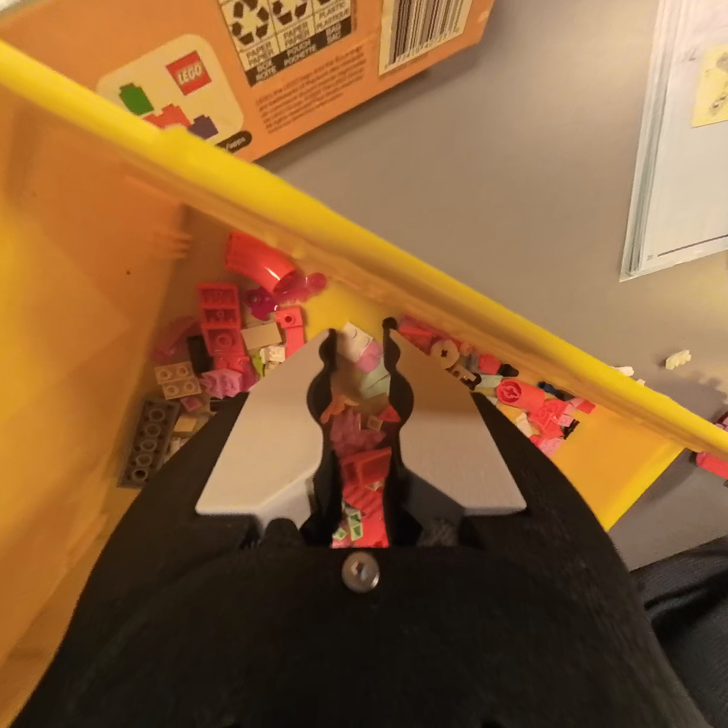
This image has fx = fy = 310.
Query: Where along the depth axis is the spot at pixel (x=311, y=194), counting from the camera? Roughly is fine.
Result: 13 cm
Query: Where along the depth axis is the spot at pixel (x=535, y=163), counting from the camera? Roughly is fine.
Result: 15 cm
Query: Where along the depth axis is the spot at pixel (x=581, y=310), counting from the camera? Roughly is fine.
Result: 19 cm
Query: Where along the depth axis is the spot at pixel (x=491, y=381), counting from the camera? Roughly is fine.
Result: 18 cm
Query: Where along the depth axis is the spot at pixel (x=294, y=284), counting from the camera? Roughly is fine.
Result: 14 cm
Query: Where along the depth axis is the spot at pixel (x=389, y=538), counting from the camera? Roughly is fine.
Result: 21 cm
